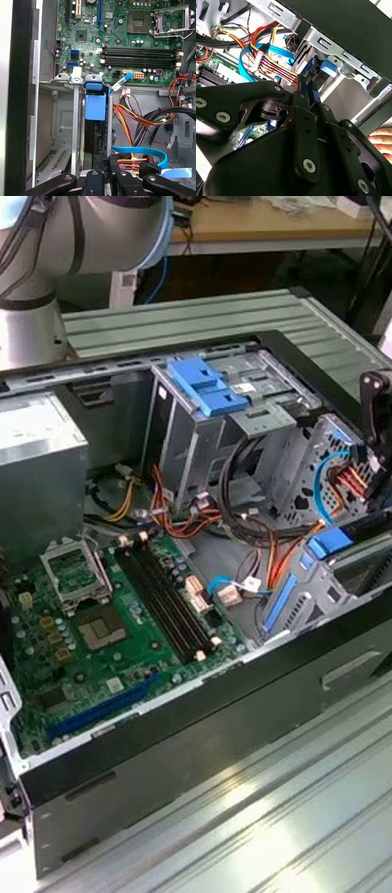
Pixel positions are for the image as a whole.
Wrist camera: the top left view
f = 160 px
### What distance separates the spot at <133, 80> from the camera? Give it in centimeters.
31.7 centimeters.

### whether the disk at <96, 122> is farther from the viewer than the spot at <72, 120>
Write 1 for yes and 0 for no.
0

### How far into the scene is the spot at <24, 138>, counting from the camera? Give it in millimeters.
153 millimeters.

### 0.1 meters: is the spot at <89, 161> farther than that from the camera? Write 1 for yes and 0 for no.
1

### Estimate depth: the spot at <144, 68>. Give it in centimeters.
30.6 centimeters.

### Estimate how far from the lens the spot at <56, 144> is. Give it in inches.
12.7 inches.

